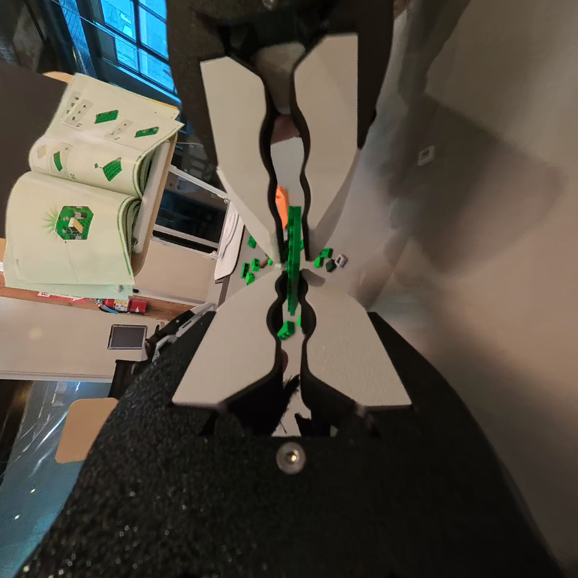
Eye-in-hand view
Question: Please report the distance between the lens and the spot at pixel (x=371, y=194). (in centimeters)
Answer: The spot at pixel (x=371, y=194) is at a depth of 17.4 cm.

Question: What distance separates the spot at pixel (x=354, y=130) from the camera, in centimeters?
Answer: The spot at pixel (x=354, y=130) appears at a camera distance of 10.5 cm.

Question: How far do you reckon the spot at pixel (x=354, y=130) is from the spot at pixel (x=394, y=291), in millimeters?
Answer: The 3D distance between the spot at pixel (x=354, y=130) and the spot at pixel (x=394, y=291) comes to 85 mm.

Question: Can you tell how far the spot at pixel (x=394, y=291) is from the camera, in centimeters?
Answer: The spot at pixel (x=394, y=291) appears at a camera distance of 14.0 cm.

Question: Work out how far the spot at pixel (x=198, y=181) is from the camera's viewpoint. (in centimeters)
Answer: Along the camera's viewing axis, the spot at pixel (x=198, y=181) is 50.6 cm out.

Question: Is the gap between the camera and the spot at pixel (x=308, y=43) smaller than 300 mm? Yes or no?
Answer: Yes.

